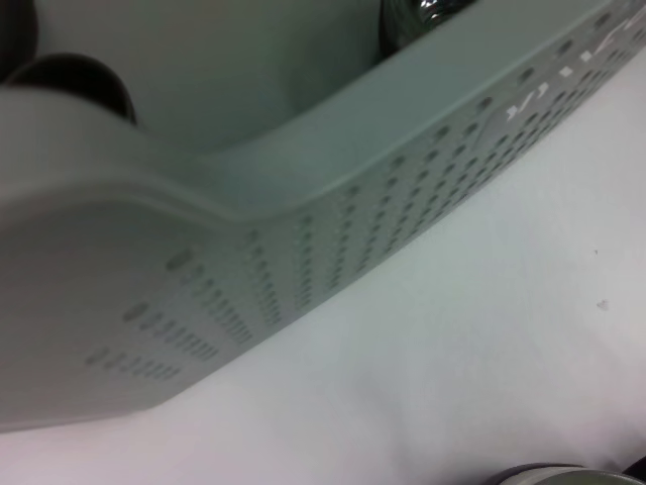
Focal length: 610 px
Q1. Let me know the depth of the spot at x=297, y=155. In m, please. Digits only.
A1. 0.073

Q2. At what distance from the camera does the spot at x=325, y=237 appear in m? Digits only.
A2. 0.128

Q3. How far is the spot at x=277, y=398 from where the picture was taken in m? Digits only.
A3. 0.221

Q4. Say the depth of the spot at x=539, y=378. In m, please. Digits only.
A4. 0.225

